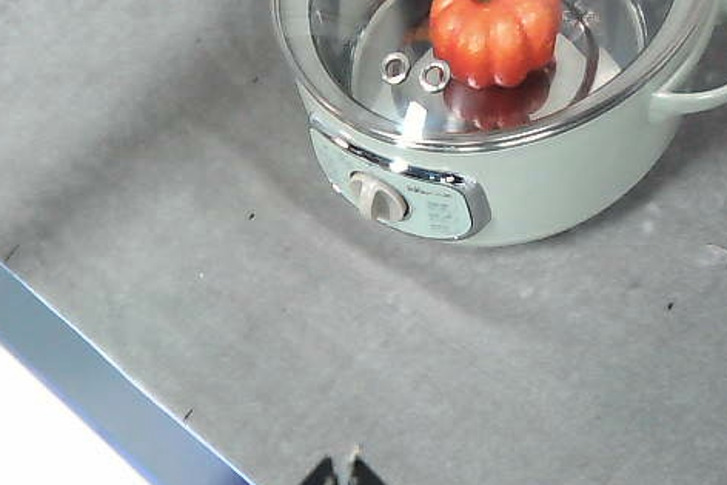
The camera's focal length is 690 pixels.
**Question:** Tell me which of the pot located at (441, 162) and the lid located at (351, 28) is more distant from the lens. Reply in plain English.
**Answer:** Depth comparison of the pot located at (441, 162) and the lid located at (351, 28): the farther is the lid.

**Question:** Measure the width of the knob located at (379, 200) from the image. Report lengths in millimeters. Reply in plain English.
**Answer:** The breadth of the knob located at (379, 200) is about 38 millimeters.

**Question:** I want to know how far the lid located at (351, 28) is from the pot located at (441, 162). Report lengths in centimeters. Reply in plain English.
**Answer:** The distance from the lid located at (351, 28) to the pot located at (441, 162) is 17.7 centimeters.

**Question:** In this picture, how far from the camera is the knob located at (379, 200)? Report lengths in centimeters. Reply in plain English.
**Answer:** Measured from the camera, the knob located at (379, 200) is 41.1 centimeters away.

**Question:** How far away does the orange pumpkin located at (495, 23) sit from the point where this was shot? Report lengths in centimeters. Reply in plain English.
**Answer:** The range from the camera to the orange pumpkin located at (495, 23) is 40.9 centimeters.

